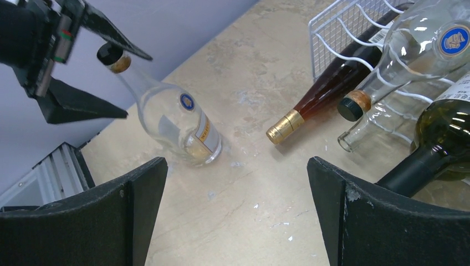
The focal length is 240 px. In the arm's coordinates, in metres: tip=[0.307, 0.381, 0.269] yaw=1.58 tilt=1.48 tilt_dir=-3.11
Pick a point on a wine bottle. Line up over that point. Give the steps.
Wine bottle: pixel (175, 122)
Spot straight below the gripper: (289, 237)
Gap right in the image ≈ -0.128 m
Gap up in the image ≈ 0.137 m
Image right, in the arm's axes = (cos(yaw), sin(yaw)) = (cos(1.58), sin(1.58)) = (-0.009, 1.000)
Image up, in the arm's axes = (-sin(yaw), cos(yaw)) = (-1.000, -0.009)
Move = gap right × image right + gap up × image up = -0.128 × (-0.009, 1.000) + 0.137 × (-1.000, -0.009) = (-0.136, -0.129) m
Target = tip + move = (0.307, 0.381) + (-0.136, -0.129) = (0.171, 0.252) m
Distance to move = √((-0.136)² + (-0.129)²) = 0.187 m
Already lined up (within 0.02 m)? 0.187 ≥ 0.02, so no
